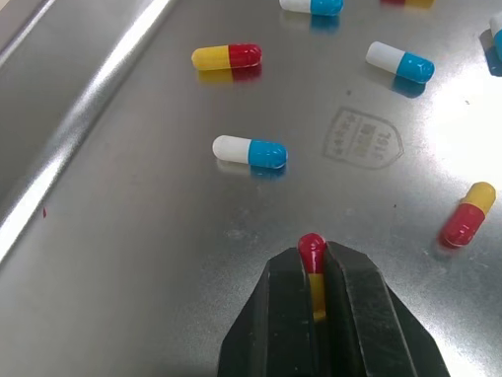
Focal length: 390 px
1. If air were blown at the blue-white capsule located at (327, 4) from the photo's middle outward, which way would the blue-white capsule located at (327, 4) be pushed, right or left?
right
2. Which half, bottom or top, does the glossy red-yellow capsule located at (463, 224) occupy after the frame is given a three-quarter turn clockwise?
top
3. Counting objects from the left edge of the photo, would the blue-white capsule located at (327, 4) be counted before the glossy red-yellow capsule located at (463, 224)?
yes
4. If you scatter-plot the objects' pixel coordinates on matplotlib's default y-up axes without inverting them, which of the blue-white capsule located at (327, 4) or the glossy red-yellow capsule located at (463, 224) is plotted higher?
the glossy red-yellow capsule
